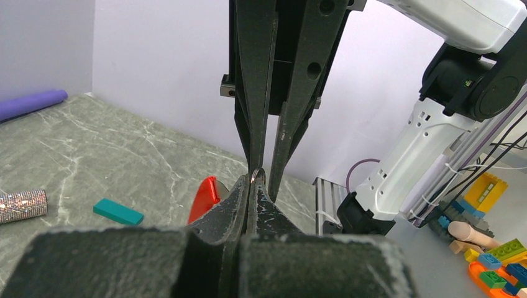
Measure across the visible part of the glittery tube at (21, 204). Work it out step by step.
Actual size ≈ 3.8 cm
Endpoints: (19, 192), (24, 219)
Size in the image = √((24 - 19)² + (219 - 192)²) = 27 px
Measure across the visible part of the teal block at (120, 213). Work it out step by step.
Actual size ≈ 7.9 cm
Endpoints: (96, 203), (140, 221)
Size in the image = √((140 - 96)² + (221 - 203)²) = 48 px
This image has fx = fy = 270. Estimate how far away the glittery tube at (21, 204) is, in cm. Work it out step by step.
Distance = focal length × actual size / size in the image = 270 × 3.8 / 27 = 38.0 cm
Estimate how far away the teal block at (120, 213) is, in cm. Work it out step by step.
Distance = focal length × actual size / size in the image = 270 × 7.9 / 48 = 44.4 cm
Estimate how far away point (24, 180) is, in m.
0.443
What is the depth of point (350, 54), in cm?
63.0
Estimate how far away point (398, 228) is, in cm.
70.2
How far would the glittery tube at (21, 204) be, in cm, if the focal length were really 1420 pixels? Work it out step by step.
Distance = focal length × actual size / size in the image = 1420 × 3.8 / 27 = 199.9 cm
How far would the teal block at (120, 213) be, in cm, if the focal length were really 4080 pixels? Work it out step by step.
Distance = focal length × actual size / size in the image = 4080 × 7.9 / 48 = 671.5 cm
